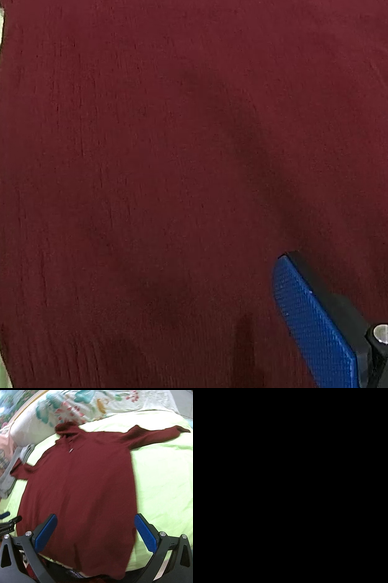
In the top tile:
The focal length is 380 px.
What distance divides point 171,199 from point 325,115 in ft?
0.309

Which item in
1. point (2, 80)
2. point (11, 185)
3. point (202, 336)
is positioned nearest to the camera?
point (202, 336)

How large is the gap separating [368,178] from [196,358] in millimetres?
119

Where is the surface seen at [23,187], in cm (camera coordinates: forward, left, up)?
(17.9, 8.4, 0.2)

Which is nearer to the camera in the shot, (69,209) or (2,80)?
(69,209)

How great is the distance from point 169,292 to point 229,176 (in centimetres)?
6.1

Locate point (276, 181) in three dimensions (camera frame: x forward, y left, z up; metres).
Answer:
(0.182, -0.040, 0.005)

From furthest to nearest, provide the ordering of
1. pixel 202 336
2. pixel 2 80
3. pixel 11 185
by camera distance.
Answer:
1. pixel 2 80
2. pixel 11 185
3. pixel 202 336

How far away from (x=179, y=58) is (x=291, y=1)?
9.1 cm

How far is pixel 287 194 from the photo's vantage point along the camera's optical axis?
0.180 m

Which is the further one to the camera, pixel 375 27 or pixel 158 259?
pixel 375 27

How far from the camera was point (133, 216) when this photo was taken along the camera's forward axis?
0.574 feet

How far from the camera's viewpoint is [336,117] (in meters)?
0.195

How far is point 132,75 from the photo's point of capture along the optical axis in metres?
0.203

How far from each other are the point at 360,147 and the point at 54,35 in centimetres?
19.1

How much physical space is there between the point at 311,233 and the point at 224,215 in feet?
0.137

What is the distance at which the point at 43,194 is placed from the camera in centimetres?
17.8

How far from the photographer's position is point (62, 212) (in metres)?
0.174

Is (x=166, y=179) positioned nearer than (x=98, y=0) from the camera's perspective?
Yes

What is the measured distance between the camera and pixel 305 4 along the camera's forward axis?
225 millimetres

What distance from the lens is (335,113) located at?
0.196 meters

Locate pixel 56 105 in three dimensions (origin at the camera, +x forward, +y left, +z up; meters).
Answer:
(0.194, 0.074, 0.047)

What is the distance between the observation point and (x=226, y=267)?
168 millimetres
